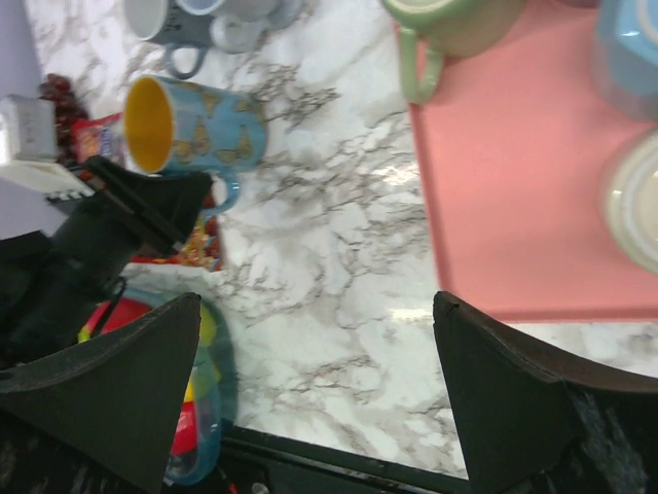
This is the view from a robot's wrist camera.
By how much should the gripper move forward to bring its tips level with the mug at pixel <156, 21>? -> 332 millimetres
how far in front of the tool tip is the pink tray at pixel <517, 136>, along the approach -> 178 millimetres
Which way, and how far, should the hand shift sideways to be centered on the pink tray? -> Right by 148 millimetres
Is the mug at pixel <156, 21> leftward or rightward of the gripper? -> Left
